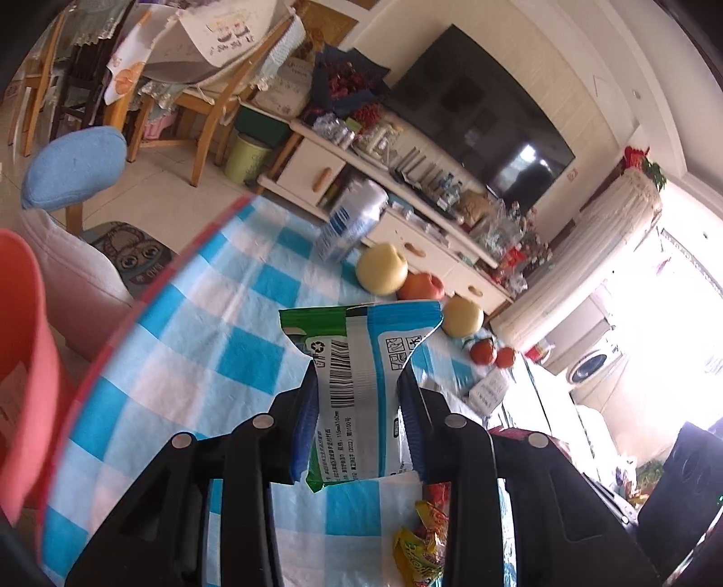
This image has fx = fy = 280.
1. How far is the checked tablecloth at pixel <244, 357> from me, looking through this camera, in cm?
I'd estimate 23.1 centimeters.
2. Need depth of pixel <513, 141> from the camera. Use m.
Maybe 1.354 meters.
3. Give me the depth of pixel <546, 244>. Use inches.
67.1 inches or so.
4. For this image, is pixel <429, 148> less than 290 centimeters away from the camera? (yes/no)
Yes.
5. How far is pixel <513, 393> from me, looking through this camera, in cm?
Close to 51.6 centimeters.
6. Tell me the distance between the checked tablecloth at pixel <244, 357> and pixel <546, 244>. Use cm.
I'd say 211.9 centimeters.
